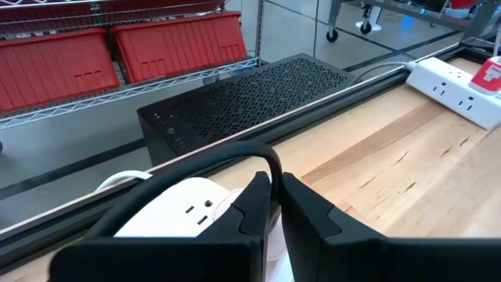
Tapping the power strip at (437, 78) on its right edge sends it which way, away from the centre or toward the centre of the image?
Answer: Toward the centre.
If this photo were flipped top-to-bottom, on which side would the power strip at (437, 78) appear, right or left?
Answer: Right.
